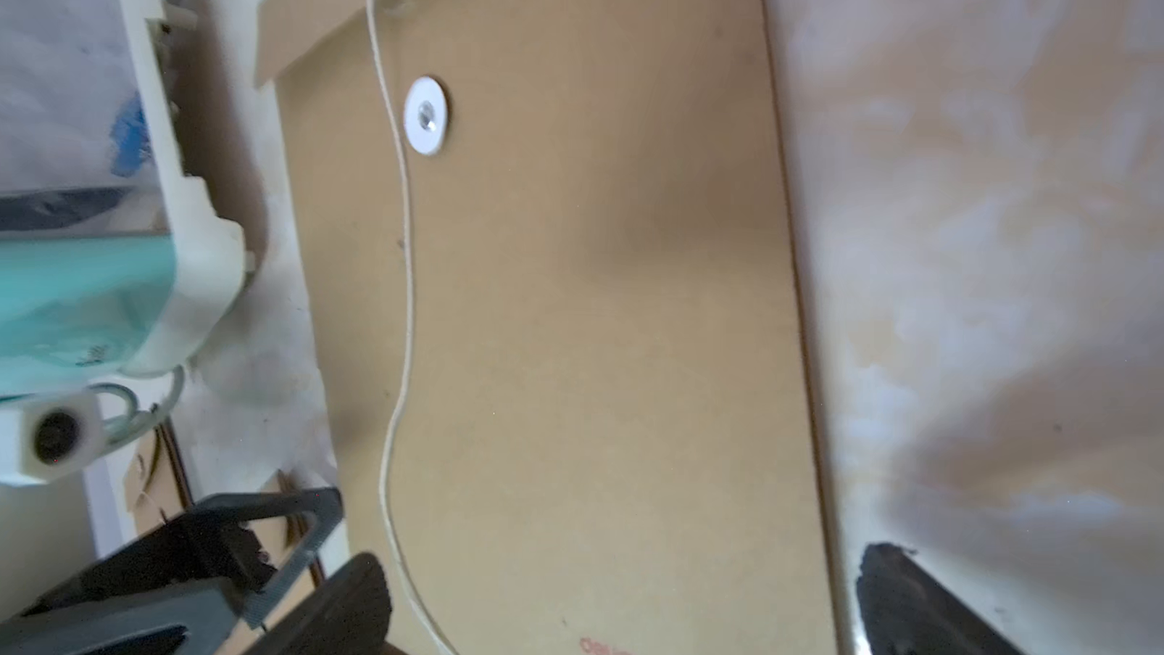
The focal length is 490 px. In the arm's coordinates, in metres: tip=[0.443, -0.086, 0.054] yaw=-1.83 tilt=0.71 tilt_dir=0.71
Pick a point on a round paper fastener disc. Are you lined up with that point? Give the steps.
Round paper fastener disc: pixel (427, 110)
Where the gripper would land if lowered vertically: (704, 502)
Offset right in the picture ~ -0.105 m
Offset up in the picture ~ 0.104 m
Picture right, in the arm's axes = (cos(yaw), sin(yaw)) = (cos(-1.83), sin(-1.83)) = (-0.256, -0.967)
Picture up, in the arm's axes = (-sin(yaw), cos(yaw)) = (0.967, -0.256)
Move = offset right * picture right + offset up * picture up = -0.105 * (-0.256, -0.967) + 0.104 * (0.967, -0.256) = (0.127, 0.075) m
New position = tip + move = (0.443, -0.086) + (0.127, 0.075) = (0.570, -0.011) m
Length of the move = sqrt(0.127**2 + 0.075**2) = 0.147 m
Lined up (within 0.02 m)? 0.147 >= 0.02, so no
